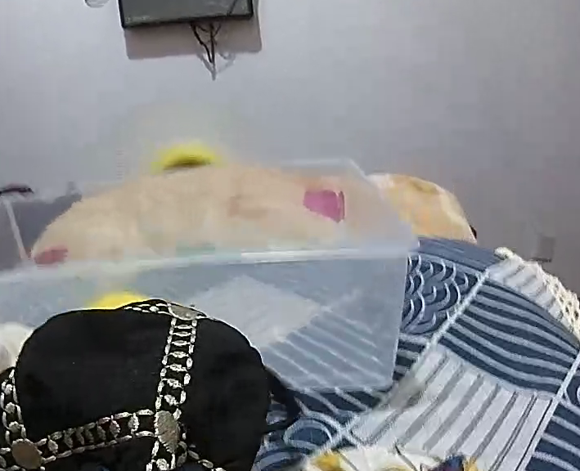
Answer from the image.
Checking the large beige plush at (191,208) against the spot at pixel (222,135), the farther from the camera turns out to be the spot at pixel (222,135).
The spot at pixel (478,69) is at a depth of 1.54 m.
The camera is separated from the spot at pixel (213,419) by 0.11 m.
